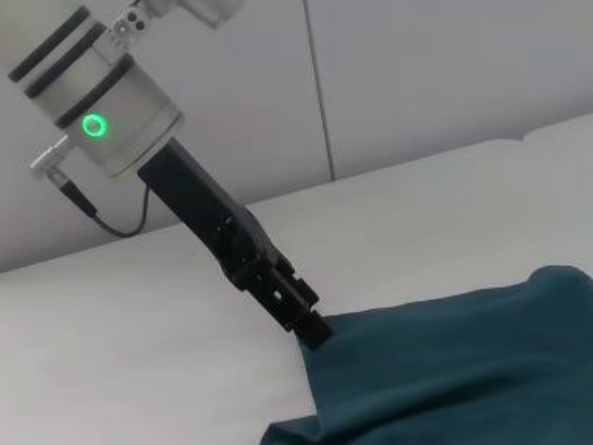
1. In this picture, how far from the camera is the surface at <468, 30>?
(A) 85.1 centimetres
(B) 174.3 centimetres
(A)
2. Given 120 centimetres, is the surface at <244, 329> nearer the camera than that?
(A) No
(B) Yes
(B)
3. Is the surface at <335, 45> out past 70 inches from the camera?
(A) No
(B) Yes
(A)
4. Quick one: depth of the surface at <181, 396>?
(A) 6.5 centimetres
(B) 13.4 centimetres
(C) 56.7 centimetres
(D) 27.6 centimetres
(C)
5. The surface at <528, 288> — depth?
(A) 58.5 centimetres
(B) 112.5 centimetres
(A)
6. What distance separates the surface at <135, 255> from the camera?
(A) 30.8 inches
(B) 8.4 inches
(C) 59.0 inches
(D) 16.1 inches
(A)
